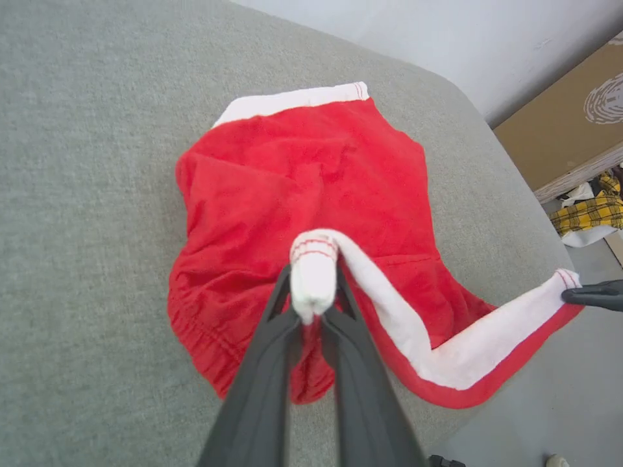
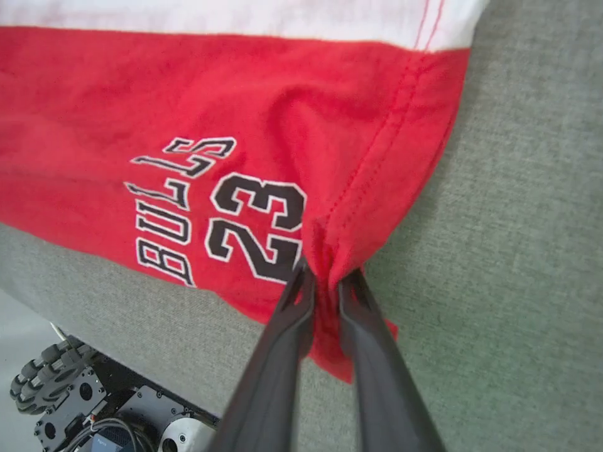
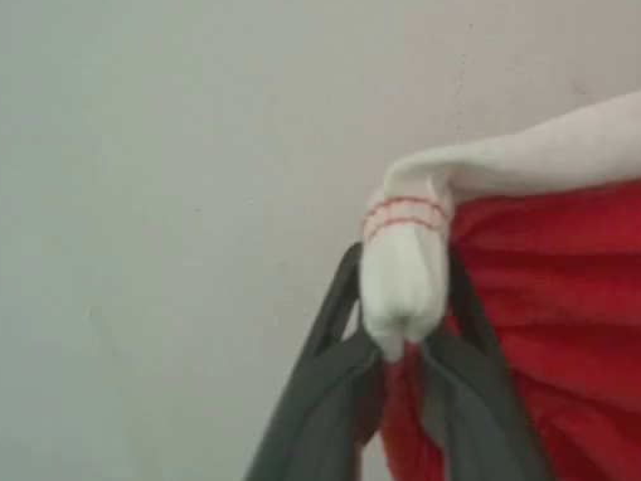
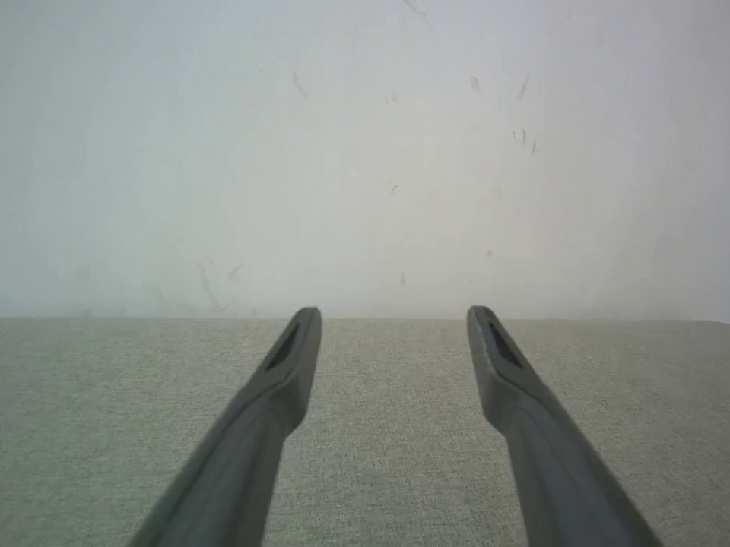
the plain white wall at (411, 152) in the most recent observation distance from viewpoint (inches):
18.8
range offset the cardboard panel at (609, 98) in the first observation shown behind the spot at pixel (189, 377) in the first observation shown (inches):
22.5
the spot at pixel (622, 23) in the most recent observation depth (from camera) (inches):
16.8
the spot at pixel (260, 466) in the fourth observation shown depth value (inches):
2.6
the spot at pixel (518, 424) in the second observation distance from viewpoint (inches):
3.9
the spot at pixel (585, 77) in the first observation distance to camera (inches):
30.8
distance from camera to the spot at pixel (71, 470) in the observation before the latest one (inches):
15.9
